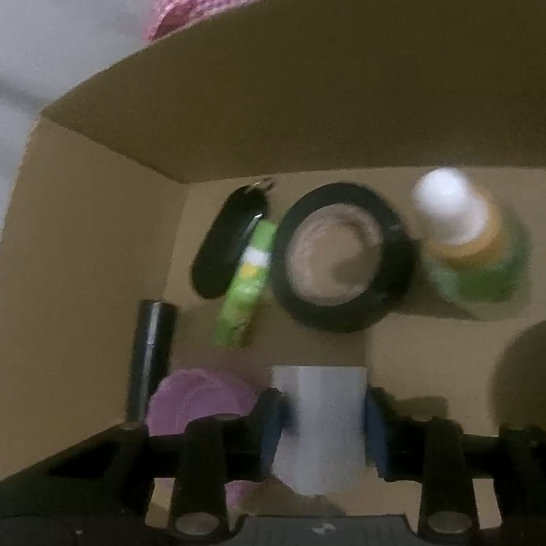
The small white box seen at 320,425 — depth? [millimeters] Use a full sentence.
The estimated depth of the small white box seen at 320,425 from the camera is 125 millimeters.
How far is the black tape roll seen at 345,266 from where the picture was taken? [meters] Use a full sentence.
The distance between the lens and the black tape roll seen at 345,266 is 0.195 meters.
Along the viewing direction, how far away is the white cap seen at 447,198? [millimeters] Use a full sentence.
In camera coordinates, the white cap seen at 447,198 has a depth of 98 millimeters.
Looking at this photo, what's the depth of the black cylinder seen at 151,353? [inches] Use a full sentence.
In camera coordinates, the black cylinder seen at 151,353 has a depth of 9.5 inches.
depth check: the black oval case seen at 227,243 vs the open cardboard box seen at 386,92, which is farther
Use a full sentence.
Of the black oval case seen at 227,243 and the open cardboard box seen at 386,92, the more remote from the camera is the black oval case.
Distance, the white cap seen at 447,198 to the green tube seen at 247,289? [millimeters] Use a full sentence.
The green tube seen at 247,289 lies at a distance from the white cap seen at 447,198 of about 142 millimeters.
